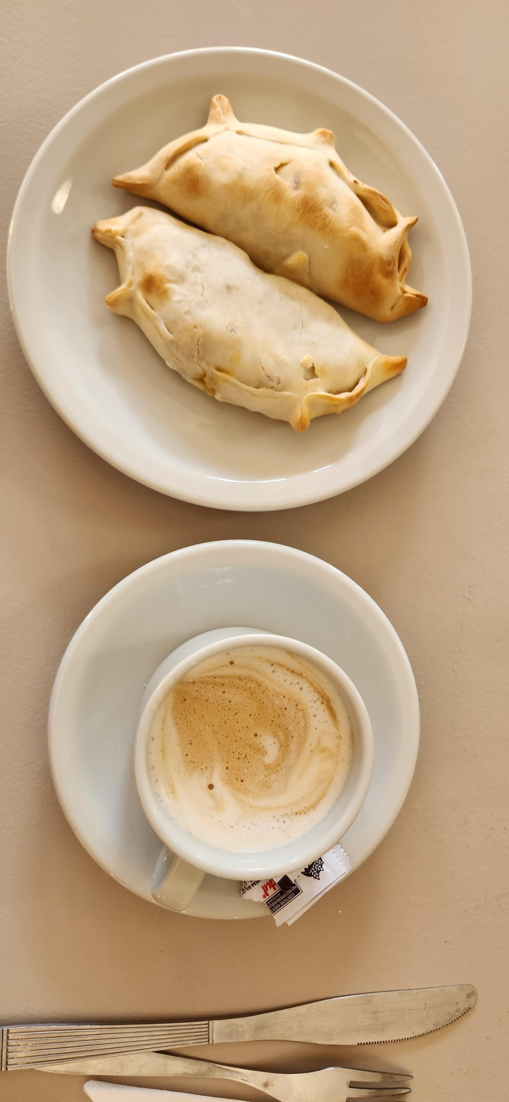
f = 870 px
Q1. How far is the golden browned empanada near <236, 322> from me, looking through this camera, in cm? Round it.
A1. 37 centimetres, roughly.

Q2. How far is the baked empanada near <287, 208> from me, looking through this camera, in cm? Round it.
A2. 37 centimetres, roughly.

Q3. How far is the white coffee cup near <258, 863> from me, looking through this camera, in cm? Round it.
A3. 33 centimetres, roughly.

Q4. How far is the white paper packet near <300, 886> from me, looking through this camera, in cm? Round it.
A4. 36 centimetres, roughly.

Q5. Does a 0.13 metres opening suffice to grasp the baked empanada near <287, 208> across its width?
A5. Yes

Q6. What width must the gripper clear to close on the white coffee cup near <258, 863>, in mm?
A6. Approximately 88 millimetres.

